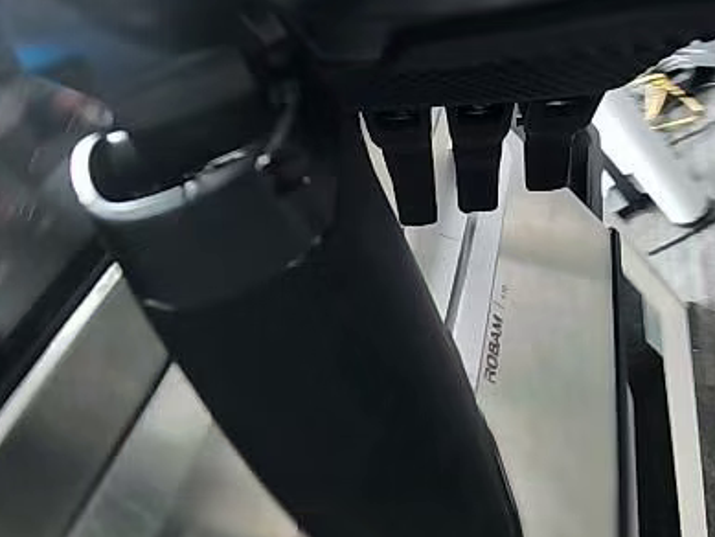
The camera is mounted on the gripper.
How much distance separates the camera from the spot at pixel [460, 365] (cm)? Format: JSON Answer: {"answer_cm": 9.1}
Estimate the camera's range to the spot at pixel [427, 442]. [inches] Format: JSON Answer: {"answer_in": 3.4}
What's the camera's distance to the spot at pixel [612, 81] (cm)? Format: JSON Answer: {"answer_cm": 7.1}
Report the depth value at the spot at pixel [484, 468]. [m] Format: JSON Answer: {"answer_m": 0.095}
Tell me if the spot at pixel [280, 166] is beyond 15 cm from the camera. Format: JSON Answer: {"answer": false}
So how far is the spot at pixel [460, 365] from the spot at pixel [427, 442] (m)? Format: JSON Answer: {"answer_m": 0.014}
